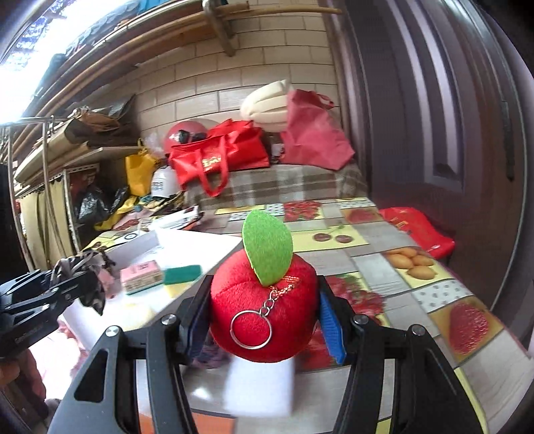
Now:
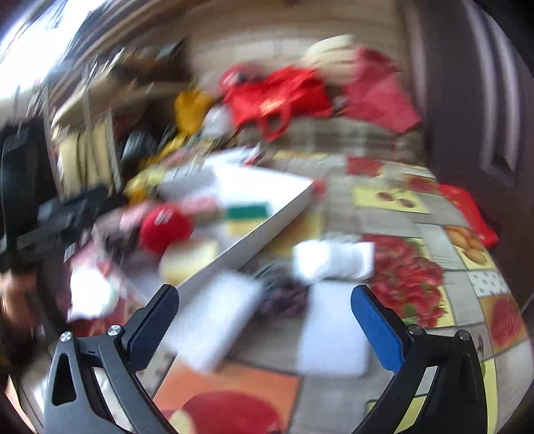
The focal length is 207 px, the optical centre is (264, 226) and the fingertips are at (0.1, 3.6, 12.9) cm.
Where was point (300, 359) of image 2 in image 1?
[231, 402]
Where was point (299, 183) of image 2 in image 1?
[229, 240]
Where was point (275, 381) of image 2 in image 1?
[212, 421]
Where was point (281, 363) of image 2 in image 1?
[215, 407]
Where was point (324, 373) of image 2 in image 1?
[254, 414]
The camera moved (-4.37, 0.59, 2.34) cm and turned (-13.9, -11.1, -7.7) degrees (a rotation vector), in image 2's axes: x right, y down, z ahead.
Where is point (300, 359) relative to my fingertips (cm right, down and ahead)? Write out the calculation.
In image 1: (231, 402)
Lens distortion: too large to triangulate
Depth ≈ 12.5 cm
Right of the camera ≈ 2.6 cm
Down from the camera ≈ 9.6 cm
Offset = (right, down, depth) - fingertips = (2.6, 9.6, 12.5) - (0.1, 3.6, 12.9) = (2.5, 6.0, -0.4) cm
Between the fingers? no
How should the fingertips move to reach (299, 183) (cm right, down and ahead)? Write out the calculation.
In image 1: (229, 240)
Lens distortion: small
Without the rotation = (229, 240) rotated by (13.9, 11.1, 7.7) degrees = (271, 187)
Disparity in x = 271 - 299 = -28 px
Pixels from centre = 271 - 264 = 7 px
Depth = (focal length × move right - pixels from centre × move ahead) / disparity = (207 × (-4.37) - 7 × 2.34) / (-28) = (-904.59 - 16.38) / (-28) = -920.97 / (-28) = 32.9 cm
Right of the camera ≈ 5.6 cm
Down from the camera ≈ -7.0 cm
Offset = (right, down, depth) - fingertips = (5.6, -7.0, 32.9) - (0.1, 3.6, 12.9) = (5.5, -10.6, 20.0) cm
Between the fingers? no
